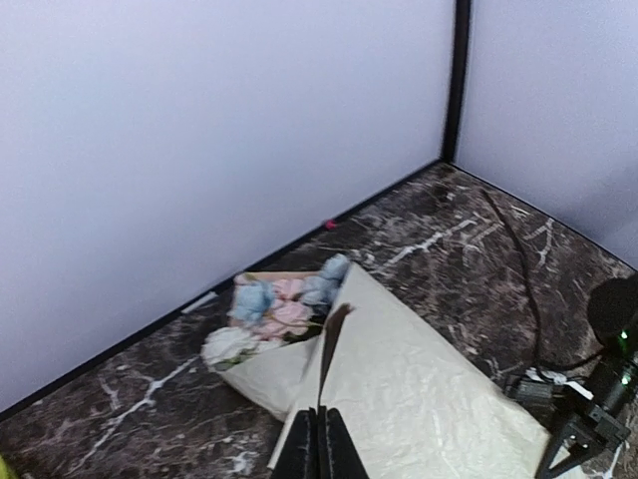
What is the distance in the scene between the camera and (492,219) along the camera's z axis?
1.982 feet

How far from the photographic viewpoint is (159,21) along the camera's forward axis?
298mm

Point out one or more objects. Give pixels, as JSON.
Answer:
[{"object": "thin dark brown ribbon", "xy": [333, 337]}]

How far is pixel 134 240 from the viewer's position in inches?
16.33

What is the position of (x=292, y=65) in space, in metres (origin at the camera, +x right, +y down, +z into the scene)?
(-0.025, -0.245, 0.437)

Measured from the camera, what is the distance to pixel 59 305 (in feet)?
1.224

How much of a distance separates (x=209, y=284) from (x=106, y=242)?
193mm

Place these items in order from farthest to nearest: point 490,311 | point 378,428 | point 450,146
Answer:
point 450,146, point 490,311, point 378,428

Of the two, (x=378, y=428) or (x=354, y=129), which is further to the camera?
(x=354, y=129)

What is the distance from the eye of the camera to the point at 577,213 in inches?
23.34

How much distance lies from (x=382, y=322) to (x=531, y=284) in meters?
0.301

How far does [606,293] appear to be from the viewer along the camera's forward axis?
23.4 centimetres

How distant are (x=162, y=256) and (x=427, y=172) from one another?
0.586m

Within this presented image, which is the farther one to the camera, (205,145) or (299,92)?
(299,92)

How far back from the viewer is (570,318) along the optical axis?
0.415 metres

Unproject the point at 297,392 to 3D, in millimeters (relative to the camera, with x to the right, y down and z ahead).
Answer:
(-13, 159, 335)

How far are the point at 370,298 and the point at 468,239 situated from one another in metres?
0.285

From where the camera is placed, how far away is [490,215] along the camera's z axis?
2.012ft
